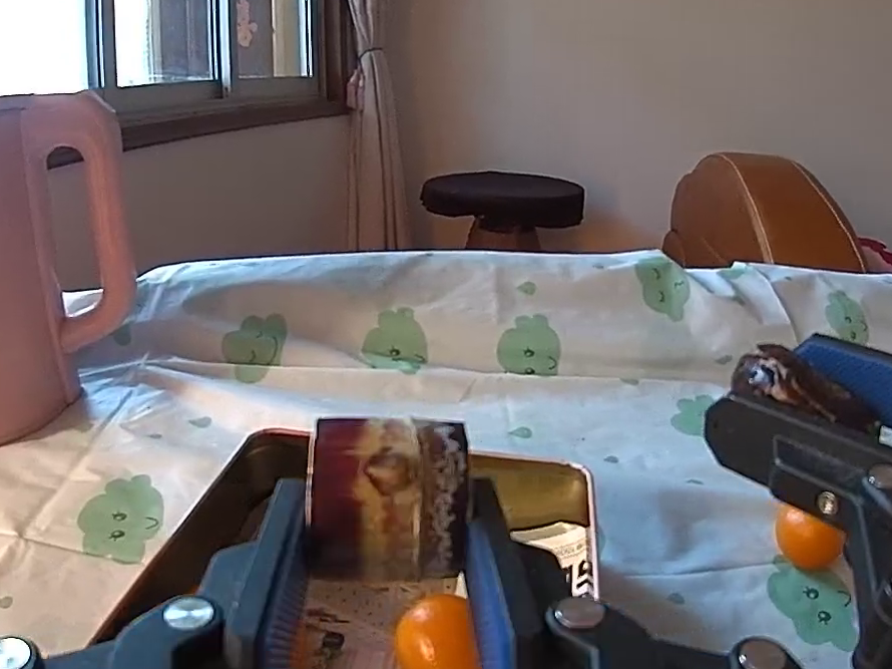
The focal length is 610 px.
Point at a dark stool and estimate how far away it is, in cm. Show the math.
Position in the image: (504, 206)
Endpoints: (423, 207), (583, 214)
Span in pixels = sqrt((583 - 423)**2 + (214 - 207)**2) = 160 px
True span ~ 56.4 cm
Distance = focal length * true span / span in pixels = 610 * 56.4 / 160 = 215.0 cm
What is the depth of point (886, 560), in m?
0.067
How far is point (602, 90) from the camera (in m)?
2.217
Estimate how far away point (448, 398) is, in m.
0.380
